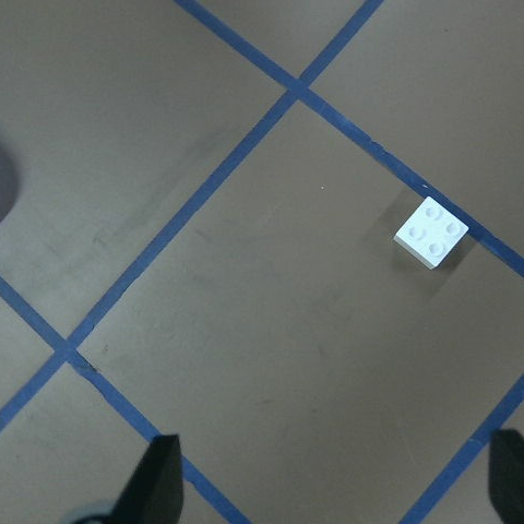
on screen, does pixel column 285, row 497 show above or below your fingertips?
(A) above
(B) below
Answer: B
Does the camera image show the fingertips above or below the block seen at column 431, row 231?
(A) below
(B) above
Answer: A
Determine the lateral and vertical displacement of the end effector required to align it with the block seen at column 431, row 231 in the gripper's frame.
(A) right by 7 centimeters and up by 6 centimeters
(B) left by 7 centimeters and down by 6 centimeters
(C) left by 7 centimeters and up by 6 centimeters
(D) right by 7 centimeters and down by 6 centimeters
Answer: A
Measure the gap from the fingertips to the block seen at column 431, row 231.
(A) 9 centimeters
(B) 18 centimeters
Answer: B
